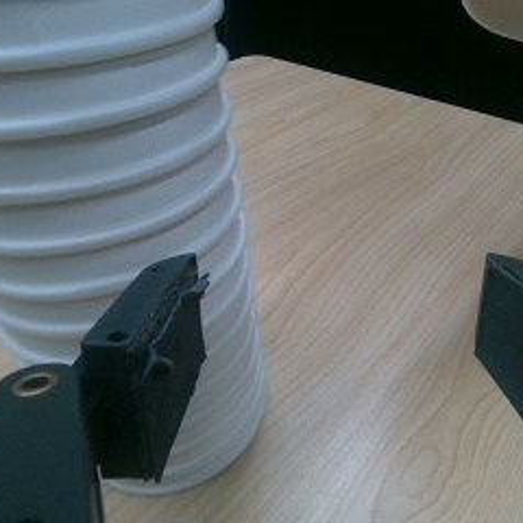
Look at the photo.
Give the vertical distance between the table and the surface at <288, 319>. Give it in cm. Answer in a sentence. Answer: The surface at <288, 319> is 0 centimetres above the table.
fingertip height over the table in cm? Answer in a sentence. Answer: To bring its tips level with the table, the hand must descend 12 centimetres.
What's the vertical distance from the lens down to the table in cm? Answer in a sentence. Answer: The camera is 19 centimetres above the table.
